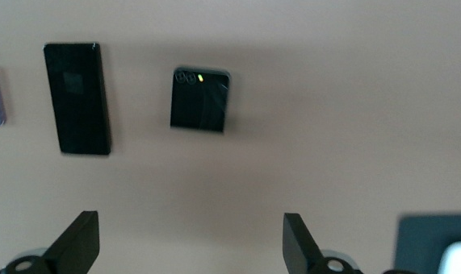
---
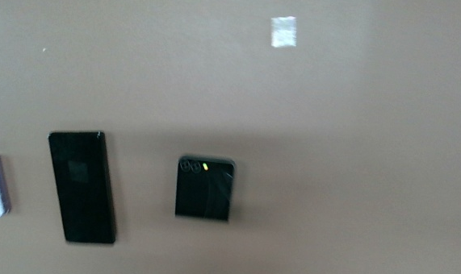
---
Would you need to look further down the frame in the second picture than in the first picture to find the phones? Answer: yes
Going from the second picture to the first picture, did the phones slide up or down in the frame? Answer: up
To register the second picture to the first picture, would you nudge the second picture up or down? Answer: up
